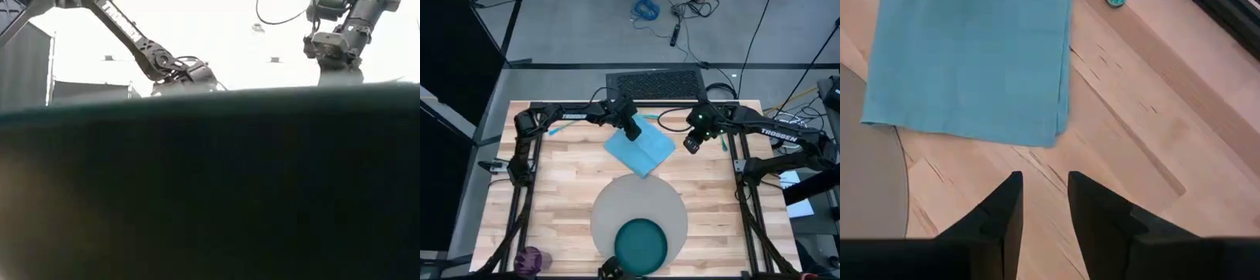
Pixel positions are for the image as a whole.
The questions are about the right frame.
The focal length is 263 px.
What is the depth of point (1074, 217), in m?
0.096
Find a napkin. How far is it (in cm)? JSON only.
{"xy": [974, 62], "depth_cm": 29.3}
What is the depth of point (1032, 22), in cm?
29.2
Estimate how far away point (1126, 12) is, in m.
0.282
